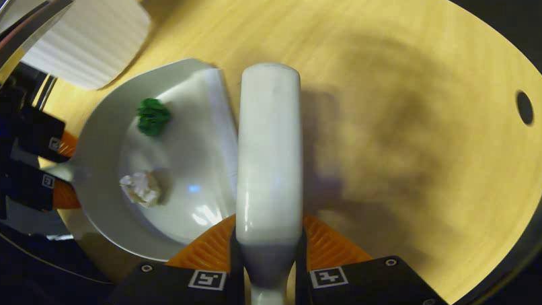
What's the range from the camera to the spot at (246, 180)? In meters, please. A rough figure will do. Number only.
0.11
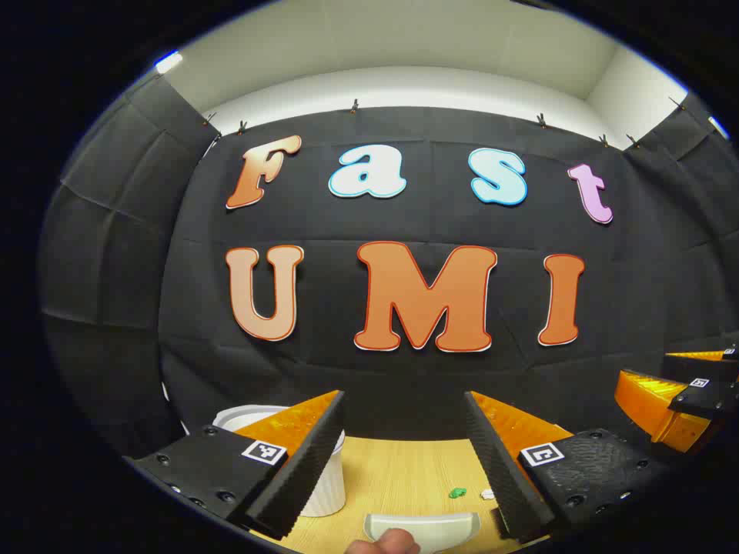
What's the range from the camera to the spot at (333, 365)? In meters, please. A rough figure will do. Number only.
0.67
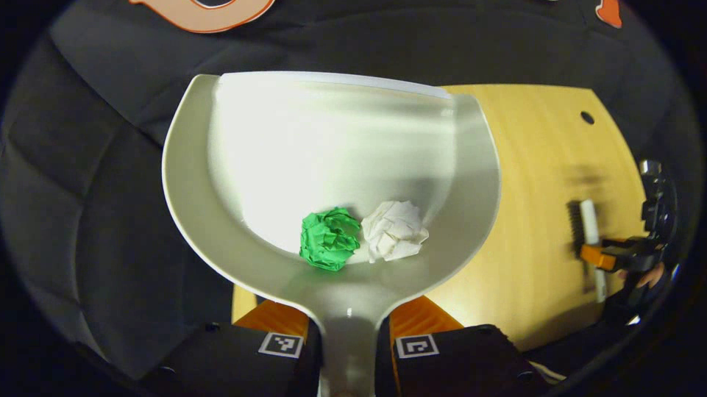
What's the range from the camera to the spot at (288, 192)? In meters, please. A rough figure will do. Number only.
0.15
